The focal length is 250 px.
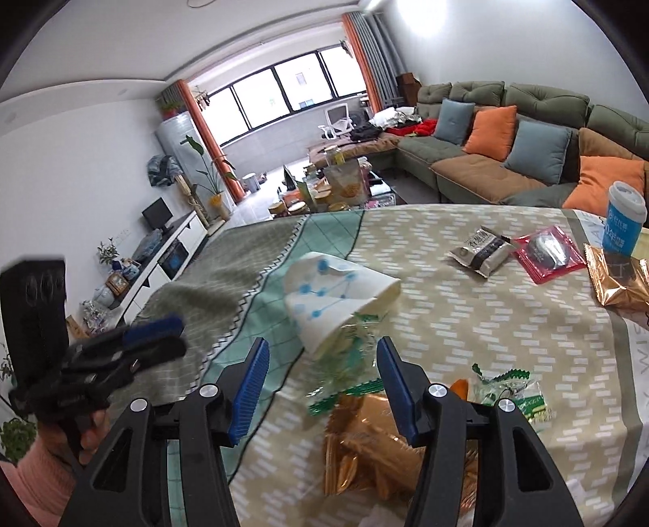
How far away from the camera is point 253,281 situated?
0.942ft

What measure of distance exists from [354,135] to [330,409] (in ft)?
9.20

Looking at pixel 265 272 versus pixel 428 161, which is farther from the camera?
pixel 428 161

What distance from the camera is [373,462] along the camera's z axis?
0.10 metres

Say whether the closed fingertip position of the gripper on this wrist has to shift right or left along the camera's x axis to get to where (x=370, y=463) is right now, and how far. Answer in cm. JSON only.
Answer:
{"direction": "right", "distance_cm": 2.4}

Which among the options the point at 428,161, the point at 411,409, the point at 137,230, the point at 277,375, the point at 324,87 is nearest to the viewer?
the point at 411,409

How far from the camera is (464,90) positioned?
1.35 metres

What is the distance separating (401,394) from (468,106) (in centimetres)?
209.6

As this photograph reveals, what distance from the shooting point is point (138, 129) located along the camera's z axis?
210.2cm

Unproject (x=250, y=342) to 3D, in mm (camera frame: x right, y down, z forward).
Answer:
(-68, 61, 230)

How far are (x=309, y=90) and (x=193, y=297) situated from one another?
491.4 centimetres

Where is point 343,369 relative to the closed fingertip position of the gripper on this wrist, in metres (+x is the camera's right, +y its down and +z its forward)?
(0.015, 0.027, 0.039)

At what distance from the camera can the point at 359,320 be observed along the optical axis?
16.8cm

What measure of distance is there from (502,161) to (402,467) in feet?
5.35

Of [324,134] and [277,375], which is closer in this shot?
[277,375]

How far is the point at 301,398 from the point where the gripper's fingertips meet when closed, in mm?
64

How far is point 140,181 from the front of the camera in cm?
215.3

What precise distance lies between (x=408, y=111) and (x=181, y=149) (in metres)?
2.84

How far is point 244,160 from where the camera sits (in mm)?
4258

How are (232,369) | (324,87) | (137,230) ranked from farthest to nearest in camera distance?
1. (324,87)
2. (137,230)
3. (232,369)

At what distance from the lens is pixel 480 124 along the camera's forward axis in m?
1.17

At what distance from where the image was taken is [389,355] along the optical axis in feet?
0.33

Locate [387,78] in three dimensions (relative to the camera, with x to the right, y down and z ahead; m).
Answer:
(0.913, -2.751, 2.492)

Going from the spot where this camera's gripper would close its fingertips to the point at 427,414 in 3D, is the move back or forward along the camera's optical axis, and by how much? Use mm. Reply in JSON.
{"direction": "back", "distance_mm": 62}

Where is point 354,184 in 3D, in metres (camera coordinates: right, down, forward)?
(0.152, -0.424, 1.054)

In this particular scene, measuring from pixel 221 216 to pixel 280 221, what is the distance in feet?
10.19

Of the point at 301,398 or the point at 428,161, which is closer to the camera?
the point at 301,398
